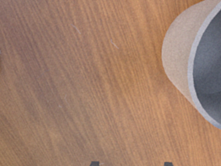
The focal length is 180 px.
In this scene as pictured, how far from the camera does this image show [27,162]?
22.3cm

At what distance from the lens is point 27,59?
19.1cm

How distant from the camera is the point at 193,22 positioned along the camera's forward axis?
0.357ft

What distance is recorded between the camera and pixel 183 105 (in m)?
0.189

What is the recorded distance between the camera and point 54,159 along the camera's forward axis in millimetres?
220

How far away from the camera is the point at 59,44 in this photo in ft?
0.603

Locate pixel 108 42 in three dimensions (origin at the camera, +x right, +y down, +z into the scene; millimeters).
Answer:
(-1, -39, 179)

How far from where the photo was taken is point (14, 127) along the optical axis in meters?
0.212

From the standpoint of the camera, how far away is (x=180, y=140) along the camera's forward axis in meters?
0.200

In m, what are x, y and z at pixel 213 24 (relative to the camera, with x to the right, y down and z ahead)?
(0.095, -0.054, 0.162)

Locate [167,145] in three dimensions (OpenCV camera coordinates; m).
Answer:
(0.067, 0.073, 0.203)

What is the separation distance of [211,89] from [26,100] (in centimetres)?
19.3

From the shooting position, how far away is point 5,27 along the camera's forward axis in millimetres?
185
